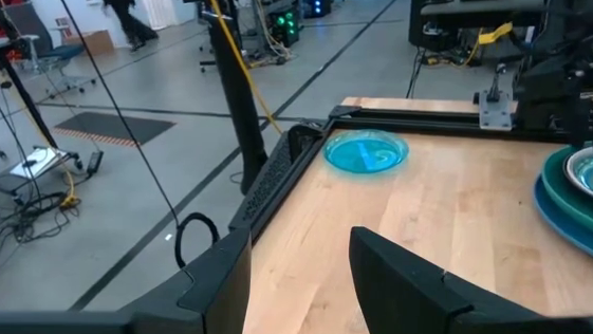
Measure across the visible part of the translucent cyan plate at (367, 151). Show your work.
Physical span ≈ 15.4 cm
Opposite edges: (325, 151), (408, 151)
Span in the image = 408 − 325 = 83 px
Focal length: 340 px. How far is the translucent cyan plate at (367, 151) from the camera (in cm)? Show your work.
Distance = focal length × physical span / span in the image = 340 × 15.4 / 83 = 63.1 cm
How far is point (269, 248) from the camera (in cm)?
48.8
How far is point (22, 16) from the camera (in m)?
4.793
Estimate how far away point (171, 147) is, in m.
2.869
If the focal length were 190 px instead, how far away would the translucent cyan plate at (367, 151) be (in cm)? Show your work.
Distance = focal length × physical span / span in the image = 190 × 15.4 / 83 = 35.3 cm
